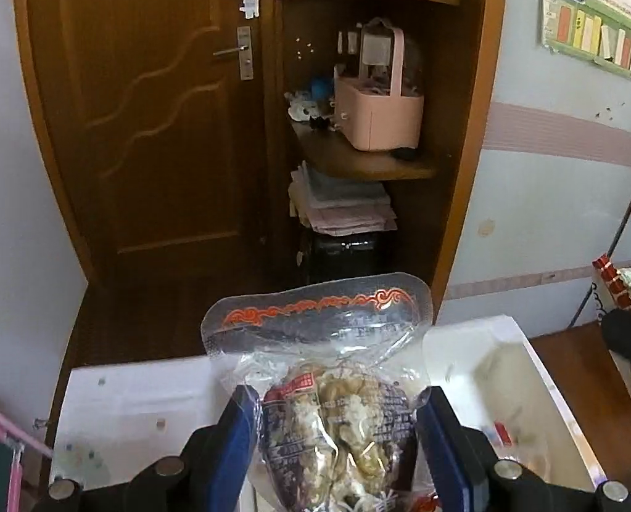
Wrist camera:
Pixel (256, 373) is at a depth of 12.3 centimeters.
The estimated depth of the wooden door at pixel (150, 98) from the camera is 113.2 centimeters.
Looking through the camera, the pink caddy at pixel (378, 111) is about 84.1 centimeters away.
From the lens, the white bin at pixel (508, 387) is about 38.0 centimeters away.
